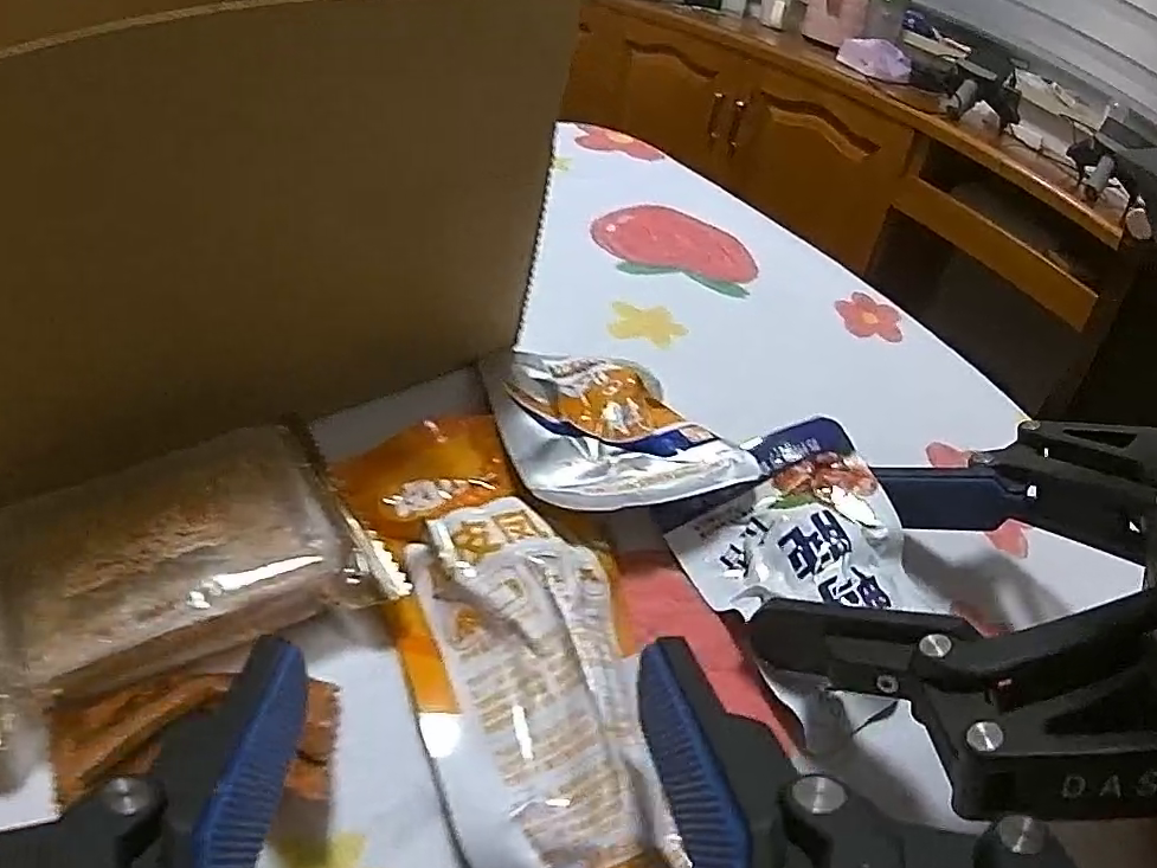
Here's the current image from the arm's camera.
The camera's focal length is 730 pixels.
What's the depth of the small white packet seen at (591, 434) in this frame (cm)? It's roughly 19.6 cm from the lens.
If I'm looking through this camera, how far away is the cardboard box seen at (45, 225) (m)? The depth is 0.121 m.
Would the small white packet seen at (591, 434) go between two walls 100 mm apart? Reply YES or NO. YES.
